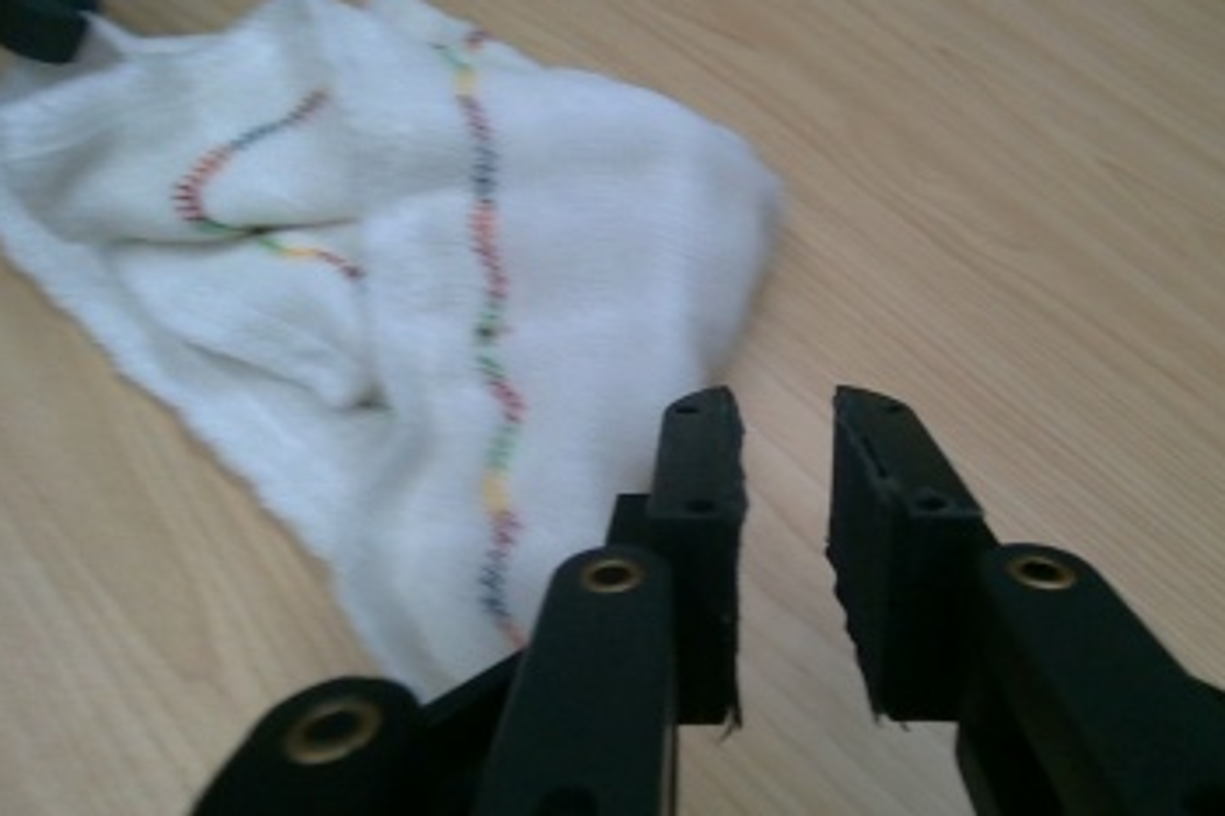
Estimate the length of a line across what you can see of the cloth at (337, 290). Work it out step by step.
True size ≈ 11.7 cm
Endpoints: (190, 425), (577, 71)
Apparent size = √((577 - 190)² + (425 - 71)²) = 524 px
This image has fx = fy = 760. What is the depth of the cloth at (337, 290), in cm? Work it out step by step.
Distance = focal length · true size / apparent size = 760 · 11.7 / 524 = 17.0 cm
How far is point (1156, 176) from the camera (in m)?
0.270
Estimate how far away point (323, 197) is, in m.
0.172
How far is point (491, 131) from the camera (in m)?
0.163
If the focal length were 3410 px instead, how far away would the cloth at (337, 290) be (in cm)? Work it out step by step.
Distance = focal length · true size / apparent size = 3410 · 11.7 / 524 = 76.1 cm
